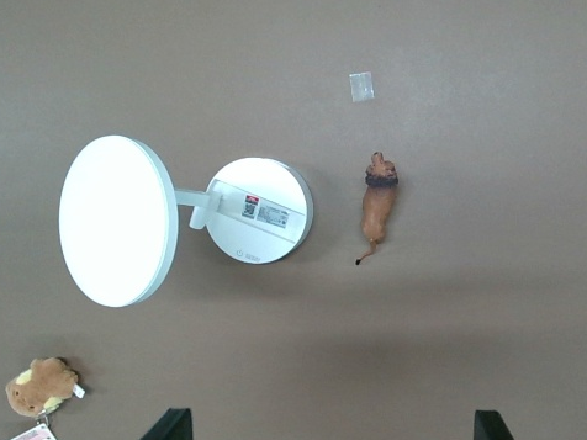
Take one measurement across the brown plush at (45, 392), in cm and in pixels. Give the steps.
Physical size ≈ 5.6 cm
Edges: (26, 371), (58, 406)
Apparent size = √((58 − 26)² + (406 − 371)²) = 47 px
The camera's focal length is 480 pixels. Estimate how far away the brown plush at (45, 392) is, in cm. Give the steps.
Distance = focal length × physical size ÷ apparent size = 480 × 5.6 ÷ 47 = 57.2 cm
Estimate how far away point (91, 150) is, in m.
0.33
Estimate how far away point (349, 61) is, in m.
0.53
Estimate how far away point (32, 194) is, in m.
0.58
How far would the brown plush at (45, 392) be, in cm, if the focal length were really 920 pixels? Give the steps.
Distance = focal length × physical size ÷ apparent size = 920 × 5.6 ÷ 47 = 109.6 cm
